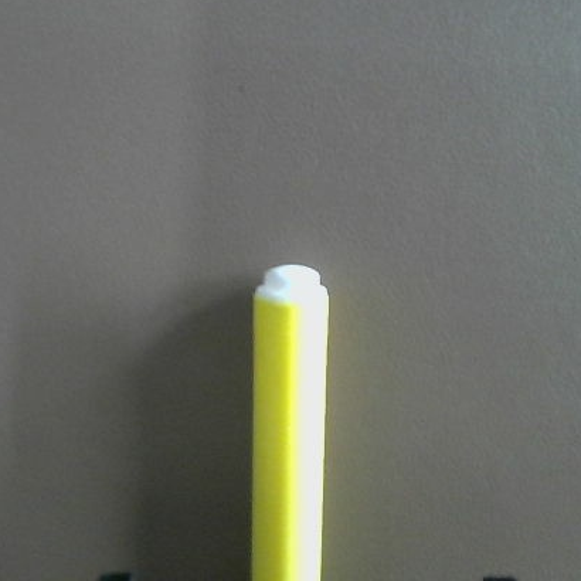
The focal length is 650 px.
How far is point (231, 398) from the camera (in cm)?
15.2
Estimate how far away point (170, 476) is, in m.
0.154
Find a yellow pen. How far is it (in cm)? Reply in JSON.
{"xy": [291, 298], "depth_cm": 13.7}
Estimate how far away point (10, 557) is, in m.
0.155
